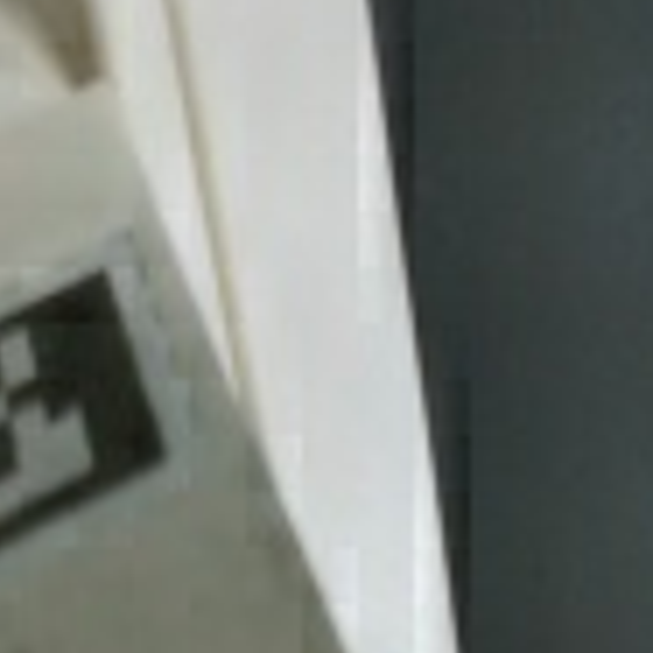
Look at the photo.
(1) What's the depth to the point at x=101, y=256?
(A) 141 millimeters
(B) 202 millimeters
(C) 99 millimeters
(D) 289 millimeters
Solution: C
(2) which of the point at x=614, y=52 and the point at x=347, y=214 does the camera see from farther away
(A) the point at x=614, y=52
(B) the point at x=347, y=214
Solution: A
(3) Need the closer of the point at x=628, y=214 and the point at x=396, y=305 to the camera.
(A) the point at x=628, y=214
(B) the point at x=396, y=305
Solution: B
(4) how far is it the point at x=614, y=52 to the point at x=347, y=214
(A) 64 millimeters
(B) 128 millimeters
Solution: A
